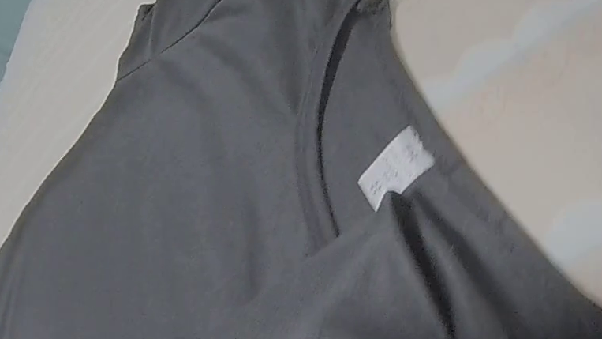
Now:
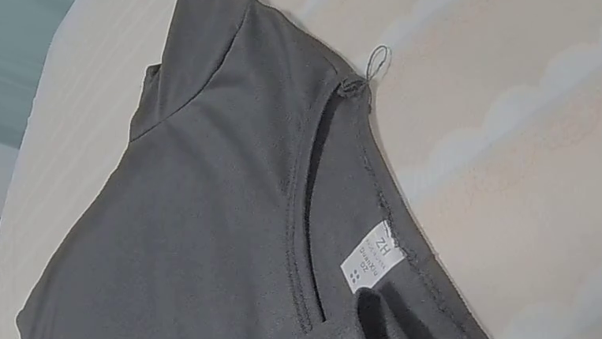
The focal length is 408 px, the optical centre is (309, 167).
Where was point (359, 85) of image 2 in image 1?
[379, 2]
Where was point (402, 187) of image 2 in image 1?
[428, 96]
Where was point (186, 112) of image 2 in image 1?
[182, 46]
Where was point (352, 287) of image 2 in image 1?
[373, 198]
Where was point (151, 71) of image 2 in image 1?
[143, 10]
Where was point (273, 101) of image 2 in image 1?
[283, 24]
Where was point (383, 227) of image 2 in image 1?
[408, 134]
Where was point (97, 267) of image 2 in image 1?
[73, 214]
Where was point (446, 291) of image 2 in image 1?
[482, 193]
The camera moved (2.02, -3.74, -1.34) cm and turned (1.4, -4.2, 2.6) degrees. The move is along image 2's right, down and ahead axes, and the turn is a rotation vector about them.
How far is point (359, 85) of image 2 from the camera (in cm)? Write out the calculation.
Same point in image 1: (379, 2)
Lens distortion: too large to triangulate
Estimated depth ≈ 20.6 cm
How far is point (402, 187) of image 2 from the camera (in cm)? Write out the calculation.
Same point in image 1: (428, 96)
Lens distortion: small
With the camera's turn undone = (428, 96) rotated by (-1.4, 4.2, -2.6) degrees = (457, 99)
Disparity in y = 99 − 187 = -88 px
Pixels from centre = 99 − 167 = -68 px
Depth = (focal length × move down − pixels from centre × move ahead) / disparity = (408 × (-3.74) − (-68) × (-1.34)) / (-88) = (-1525.92 − 91.12) / (-88) = -1617.04 / (-88) = 18.4 cm
